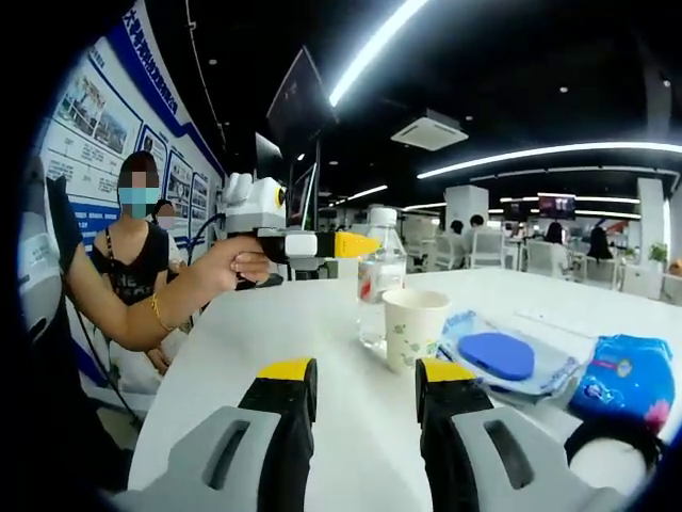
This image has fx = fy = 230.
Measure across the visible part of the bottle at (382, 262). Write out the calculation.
Physical span ≈ 17.7 cm
Endpoints: (376, 346), (387, 208)
Span in the image = √((387 - 376)² + (346 - 208)²) = 138 px
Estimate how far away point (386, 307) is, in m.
0.215
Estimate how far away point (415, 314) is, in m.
0.195
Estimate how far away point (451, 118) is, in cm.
276.3
